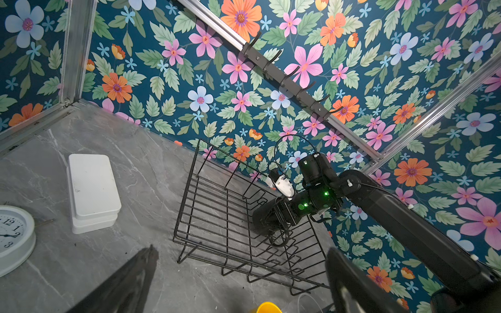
### To grab the black mug at (x=263, y=219), do I steer left or right?
right

### How far in the gripper's pointing direction does the black mug at (x=263, y=219) lie beyond the fingertips? Use cm.
31.3

